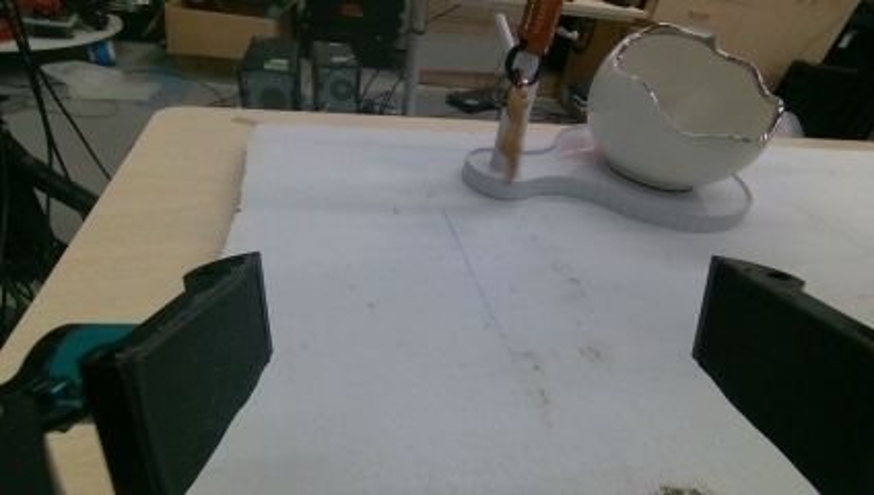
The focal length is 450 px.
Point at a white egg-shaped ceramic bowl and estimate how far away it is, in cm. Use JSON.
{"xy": [683, 108], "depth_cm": 39.1}
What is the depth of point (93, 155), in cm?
148.3
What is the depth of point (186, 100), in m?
1.938
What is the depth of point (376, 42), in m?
2.567
